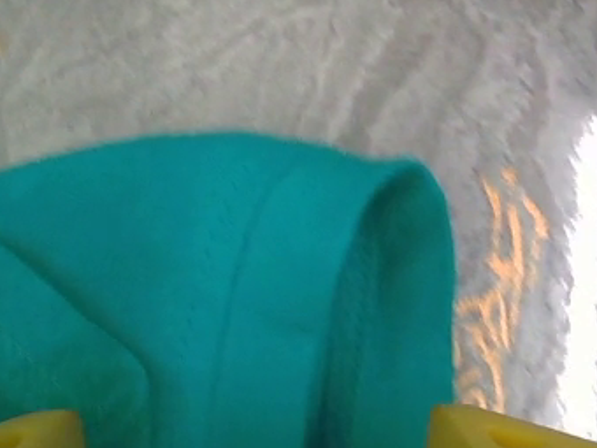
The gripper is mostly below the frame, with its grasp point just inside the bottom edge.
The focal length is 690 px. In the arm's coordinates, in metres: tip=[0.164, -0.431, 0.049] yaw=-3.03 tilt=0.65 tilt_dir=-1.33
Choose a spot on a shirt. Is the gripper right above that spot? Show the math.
Shirt: at (201, 274)
Going straight down, the gripper lands at: (259, 433)
Error right in the image ≈ -0.008 m
Error up in the image ≈ 0.024 m
Image right, in the arm's axes = (cos(yaw), sin(yaw)) = (cos(-3.03), sin(-3.03)) = (-0.994, -0.111)
Image up, in the arm's axes = (-sin(yaw), cos(yaw)) = (0.111, -0.994)
Move = error right · image right + error up · image up = -0.008 · (-0.994, -0.111) + 0.024 · (0.111, -0.994) = (0.011, -0.023) m
Target = tip + move = (0.164, -0.431) + (0.011, -0.023) = (0.175, -0.454) m
Length of the move = √(0.011² + (-0.023)²) = 0.025 m
Lined up (within 0.02 m)? 0.025 ≥ 0.02, so no
